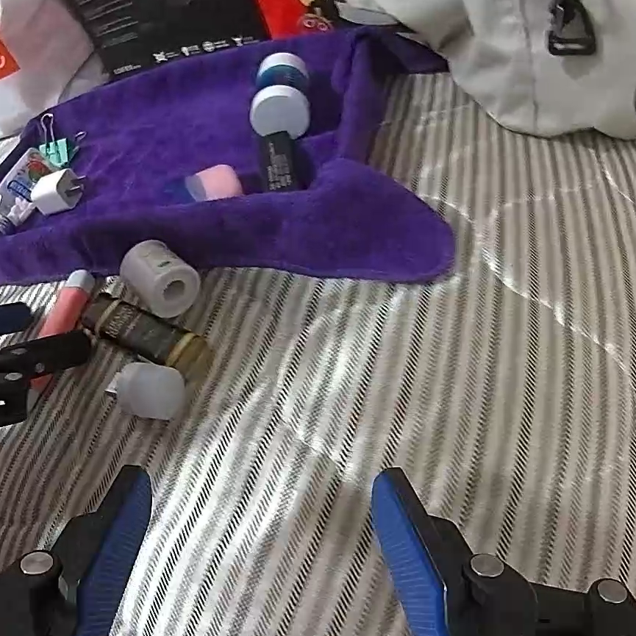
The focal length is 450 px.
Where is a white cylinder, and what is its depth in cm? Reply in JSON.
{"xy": [161, 279], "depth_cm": 20.0}
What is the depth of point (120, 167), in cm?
31.3
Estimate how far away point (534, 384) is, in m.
0.149
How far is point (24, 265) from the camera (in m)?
0.263
